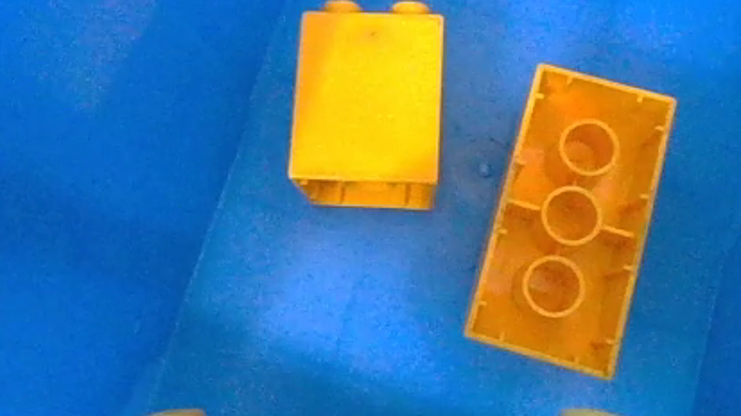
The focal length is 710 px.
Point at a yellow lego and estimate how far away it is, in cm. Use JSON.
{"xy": [368, 85], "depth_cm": 15.2}
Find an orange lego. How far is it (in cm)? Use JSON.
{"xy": [576, 205], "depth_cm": 15.3}
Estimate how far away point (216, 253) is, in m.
0.18
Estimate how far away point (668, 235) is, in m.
0.17
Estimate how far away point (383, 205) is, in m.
0.17
